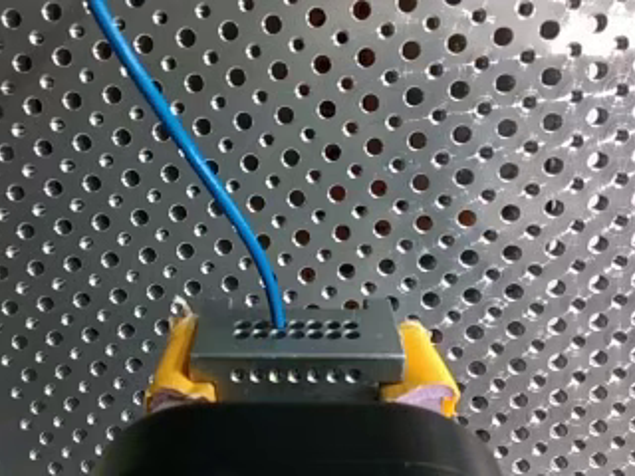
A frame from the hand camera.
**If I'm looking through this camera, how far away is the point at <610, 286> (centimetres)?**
~30.0 centimetres

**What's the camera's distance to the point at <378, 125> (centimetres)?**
~28.4 centimetres

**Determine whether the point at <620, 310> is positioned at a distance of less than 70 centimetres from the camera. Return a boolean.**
True

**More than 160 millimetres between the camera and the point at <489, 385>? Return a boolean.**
True

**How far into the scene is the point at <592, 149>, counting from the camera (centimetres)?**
~28.4 centimetres

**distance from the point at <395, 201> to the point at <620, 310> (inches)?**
~4.9 inches

